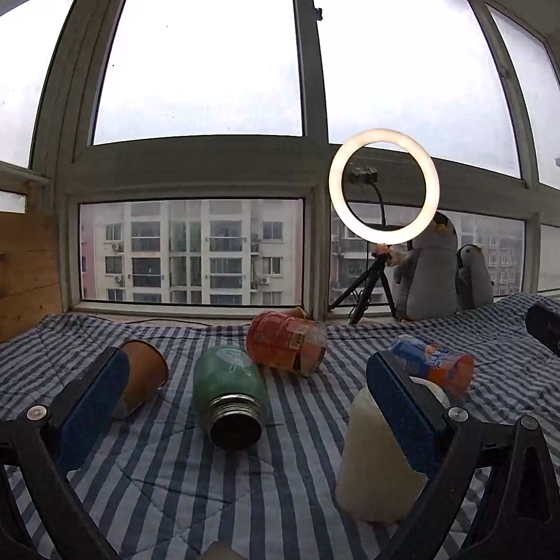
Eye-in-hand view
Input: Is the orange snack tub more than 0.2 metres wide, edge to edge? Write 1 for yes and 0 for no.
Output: 0
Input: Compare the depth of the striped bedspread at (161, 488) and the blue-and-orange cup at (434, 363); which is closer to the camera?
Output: striped bedspread
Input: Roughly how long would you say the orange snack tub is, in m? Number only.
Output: 0.120
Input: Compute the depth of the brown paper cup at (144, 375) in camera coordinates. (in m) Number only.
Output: 0.307
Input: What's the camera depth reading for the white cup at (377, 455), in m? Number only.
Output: 0.136
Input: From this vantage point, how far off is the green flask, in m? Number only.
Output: 0.246
